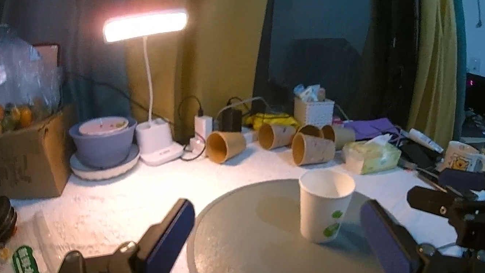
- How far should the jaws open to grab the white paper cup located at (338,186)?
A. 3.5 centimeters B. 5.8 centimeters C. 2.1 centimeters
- B
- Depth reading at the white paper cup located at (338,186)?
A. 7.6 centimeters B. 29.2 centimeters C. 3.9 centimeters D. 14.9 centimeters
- B
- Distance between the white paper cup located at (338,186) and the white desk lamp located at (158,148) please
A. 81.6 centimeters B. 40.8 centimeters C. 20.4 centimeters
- B
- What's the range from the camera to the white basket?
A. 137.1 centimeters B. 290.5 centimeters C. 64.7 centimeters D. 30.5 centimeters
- C
